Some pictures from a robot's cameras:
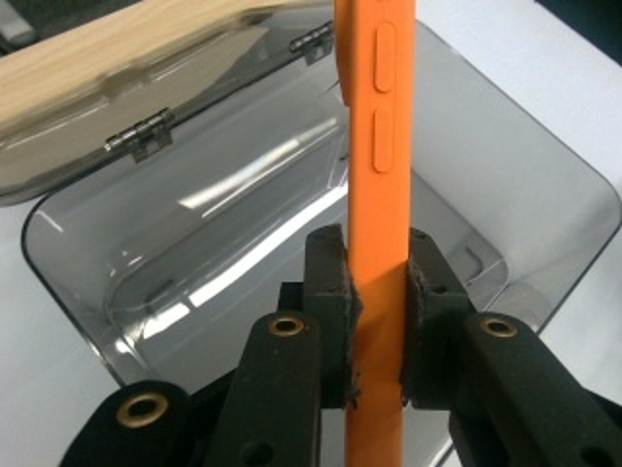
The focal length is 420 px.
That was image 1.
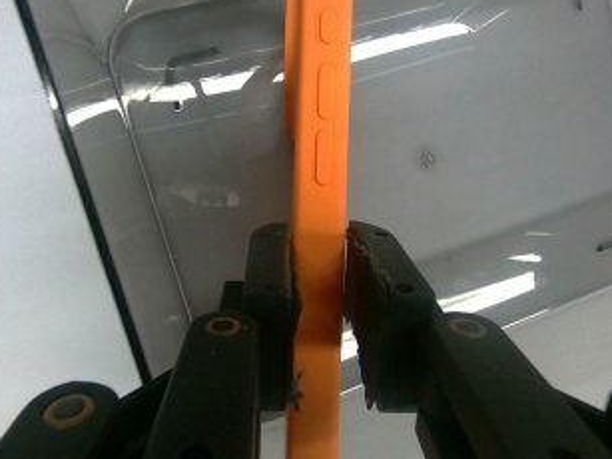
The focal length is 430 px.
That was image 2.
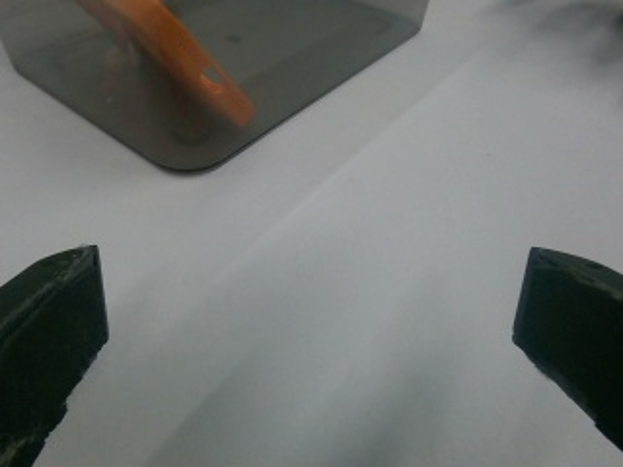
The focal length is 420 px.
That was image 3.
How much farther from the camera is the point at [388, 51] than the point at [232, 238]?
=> About 112 mm.
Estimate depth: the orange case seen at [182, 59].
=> About 148 mm.
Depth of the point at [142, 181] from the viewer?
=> About 181 mm.
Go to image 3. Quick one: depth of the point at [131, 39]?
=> About 140 mm.
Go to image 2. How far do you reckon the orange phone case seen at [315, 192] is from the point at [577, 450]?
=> About 58 mm.
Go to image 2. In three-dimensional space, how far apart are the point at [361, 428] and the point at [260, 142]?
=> About 127 mm.
